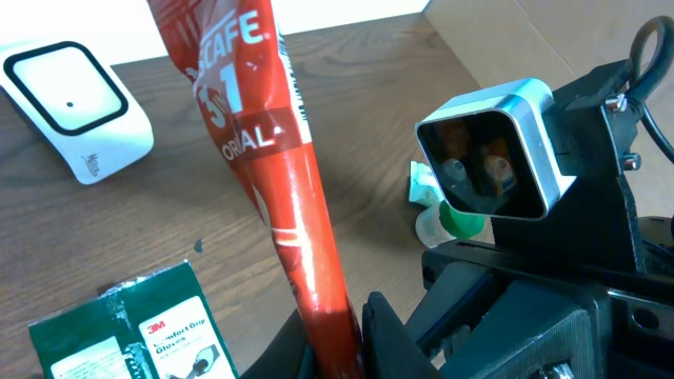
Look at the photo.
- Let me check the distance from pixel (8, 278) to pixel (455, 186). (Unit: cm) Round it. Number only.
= 40
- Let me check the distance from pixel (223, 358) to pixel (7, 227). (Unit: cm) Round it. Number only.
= 24
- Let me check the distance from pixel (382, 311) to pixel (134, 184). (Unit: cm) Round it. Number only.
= 40
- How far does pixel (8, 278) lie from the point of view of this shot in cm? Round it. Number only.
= 31
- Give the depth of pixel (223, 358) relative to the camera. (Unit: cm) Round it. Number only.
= 35
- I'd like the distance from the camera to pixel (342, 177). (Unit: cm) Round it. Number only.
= 53
